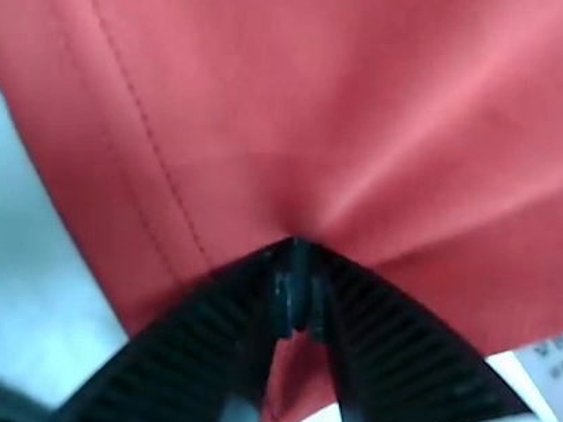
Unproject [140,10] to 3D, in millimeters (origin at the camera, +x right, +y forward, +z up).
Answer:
(-23, 103, 33)

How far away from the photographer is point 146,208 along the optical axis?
0.401 feet

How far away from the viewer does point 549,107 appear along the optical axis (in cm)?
12.5

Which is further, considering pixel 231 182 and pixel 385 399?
pixel 231 182

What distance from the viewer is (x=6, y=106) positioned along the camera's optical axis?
110 mm

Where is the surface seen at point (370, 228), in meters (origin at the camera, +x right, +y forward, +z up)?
(0.019, 0.134, -0.004)

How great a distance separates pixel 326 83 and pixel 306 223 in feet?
0.101

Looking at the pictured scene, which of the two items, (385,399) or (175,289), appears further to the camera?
(175,289)

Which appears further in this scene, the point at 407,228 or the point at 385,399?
the point at 407,228

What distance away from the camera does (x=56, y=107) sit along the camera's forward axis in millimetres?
110

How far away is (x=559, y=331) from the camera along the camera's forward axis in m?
0.154

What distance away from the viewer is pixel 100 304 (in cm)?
13.5

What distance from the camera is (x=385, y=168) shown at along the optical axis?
125 mm

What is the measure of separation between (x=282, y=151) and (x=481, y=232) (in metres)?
0.054

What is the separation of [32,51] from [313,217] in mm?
60

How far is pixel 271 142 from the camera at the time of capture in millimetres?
121

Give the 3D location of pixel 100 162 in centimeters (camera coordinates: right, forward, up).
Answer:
(-3.3, 11.6, 0.9)

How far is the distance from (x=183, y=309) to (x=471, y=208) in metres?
0.066

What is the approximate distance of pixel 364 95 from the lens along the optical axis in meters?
0.116

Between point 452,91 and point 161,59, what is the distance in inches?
2.17
